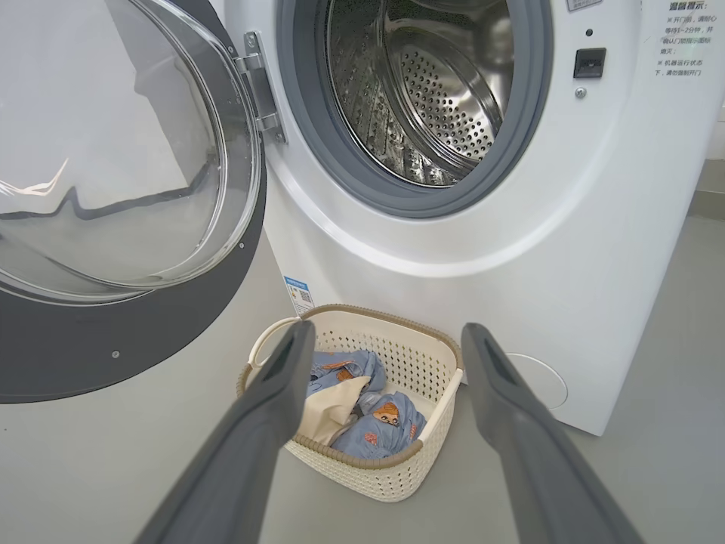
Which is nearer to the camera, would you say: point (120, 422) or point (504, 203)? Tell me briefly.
Point (504, 203).
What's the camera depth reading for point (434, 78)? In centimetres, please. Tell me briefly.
Estimated at 69.0 centimetres.
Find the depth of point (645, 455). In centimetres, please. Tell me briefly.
Around 46.8 centimetres.
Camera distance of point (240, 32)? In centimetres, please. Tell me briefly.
Roughly 47.8 centimetres.
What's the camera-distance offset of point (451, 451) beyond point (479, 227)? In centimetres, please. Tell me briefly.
Roughly 8.8 centimetres farther from the camera.
